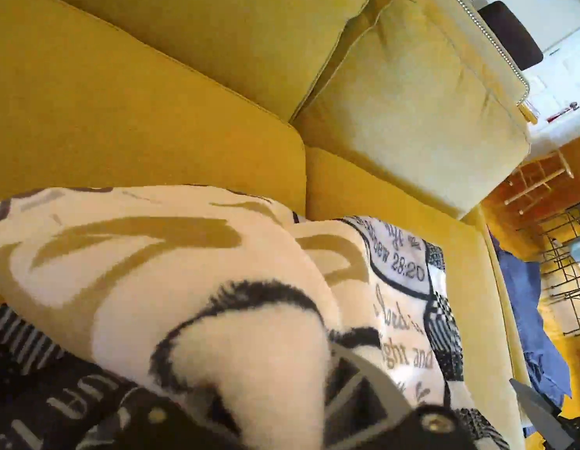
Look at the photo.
What's the range from the camera to the spot at pixel x=16, y=100? 354 millimetres
What's the range from the camera to the spot at pixel x=458, y=100? 772 millimetres
What's the range from the camera to the spot at pixel x=301, y=154? 637 millimetres
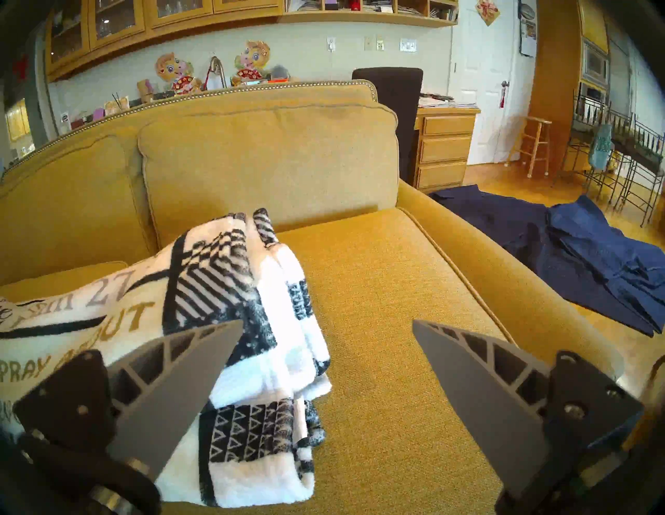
What's the range from the camera to the spot at pixel x=395, y=355? 263 millimetres
What's the range from the camera to the spot at pixel x=461, y=122? 1741 millimetres
What's the range from the camera to the spot at pixel x=399, y=88? 1344 millimetres
